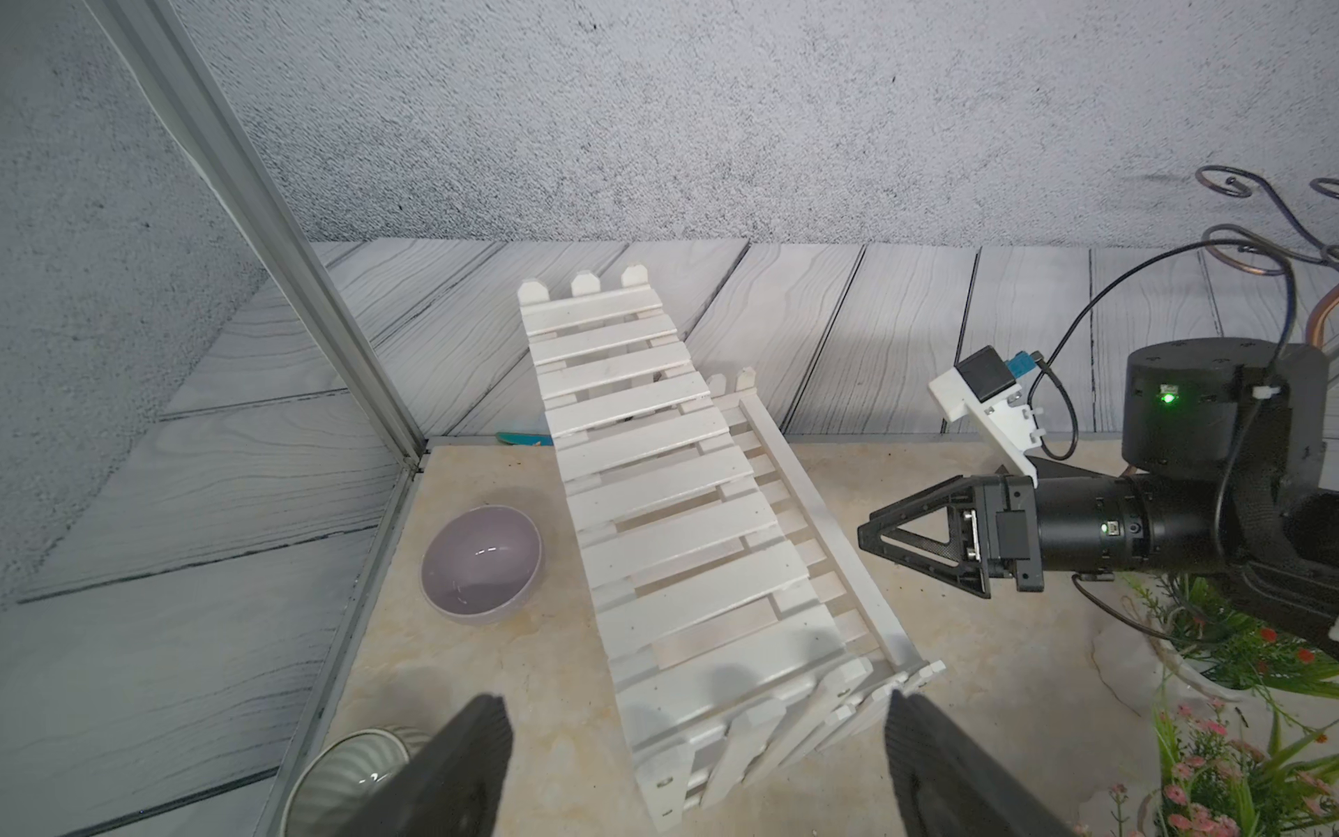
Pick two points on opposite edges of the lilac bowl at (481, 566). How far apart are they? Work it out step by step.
Real span ≈ 9.9 cm
Opposite edges: (455, 517), (506, 605)
Span in pixels = sqrt((506 - 455)^2 + (605 - 517)^2) = 102 px
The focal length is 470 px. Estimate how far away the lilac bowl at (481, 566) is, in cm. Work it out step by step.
Distance from the camera = focal length * real span / span in pixels = 470 * 9.9 / 102 = 45.6 cm
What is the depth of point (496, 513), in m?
0.49
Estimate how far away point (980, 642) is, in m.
0.48
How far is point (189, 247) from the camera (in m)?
0.36
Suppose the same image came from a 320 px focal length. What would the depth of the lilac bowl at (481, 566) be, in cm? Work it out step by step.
Distance from the camera = focal length * real span / span in pixels = 320 * 9.9 / 102 = 31.1 cm
